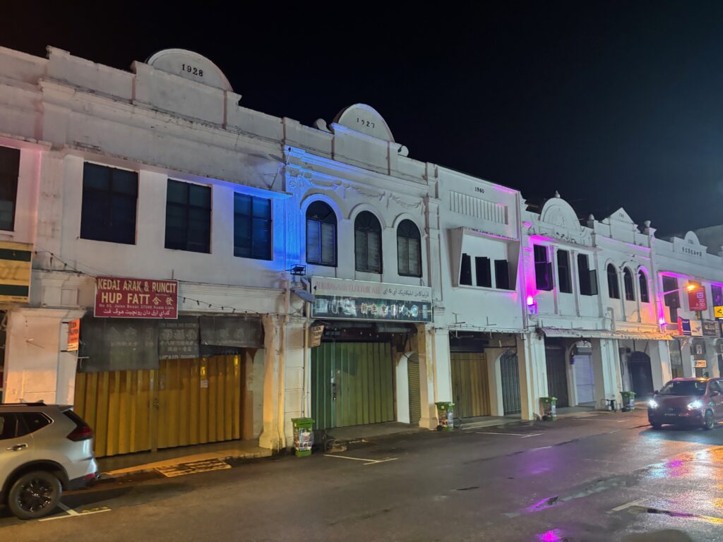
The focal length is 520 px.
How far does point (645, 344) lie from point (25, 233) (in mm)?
30697

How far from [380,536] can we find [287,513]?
1.86 m

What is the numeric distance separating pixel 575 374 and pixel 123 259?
22990mm

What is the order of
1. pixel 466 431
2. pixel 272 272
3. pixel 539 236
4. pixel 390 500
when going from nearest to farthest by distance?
pixel 390 500, pixel 272 272, pixel 466 431, pixel 539 236

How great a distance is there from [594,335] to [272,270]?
53.2ft

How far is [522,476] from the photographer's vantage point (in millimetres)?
10172

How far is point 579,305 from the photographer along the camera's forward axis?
2433cm

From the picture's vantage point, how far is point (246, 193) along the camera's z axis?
14.8 m

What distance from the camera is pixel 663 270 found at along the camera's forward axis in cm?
2975

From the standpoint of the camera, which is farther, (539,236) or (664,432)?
(539,236)

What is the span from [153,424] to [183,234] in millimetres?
5084

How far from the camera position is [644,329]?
27625 millimetres

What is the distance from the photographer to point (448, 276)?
1945 centimetres

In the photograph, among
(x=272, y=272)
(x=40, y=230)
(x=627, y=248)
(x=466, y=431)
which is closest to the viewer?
(x=40, y=230)

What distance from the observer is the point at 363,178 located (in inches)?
691

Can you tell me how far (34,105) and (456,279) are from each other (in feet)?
45.9

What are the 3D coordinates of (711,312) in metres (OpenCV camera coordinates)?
(22.15, 2.66, 32.88)

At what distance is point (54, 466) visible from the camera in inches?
321

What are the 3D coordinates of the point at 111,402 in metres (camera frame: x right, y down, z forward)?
(-6.30, 3.32, 13.11)

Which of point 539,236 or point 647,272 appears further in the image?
point 647,272

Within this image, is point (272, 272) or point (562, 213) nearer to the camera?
point (272, 272)

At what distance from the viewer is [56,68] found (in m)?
12.1

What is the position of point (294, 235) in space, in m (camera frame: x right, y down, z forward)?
(-1.99, -1.06, 15.46)
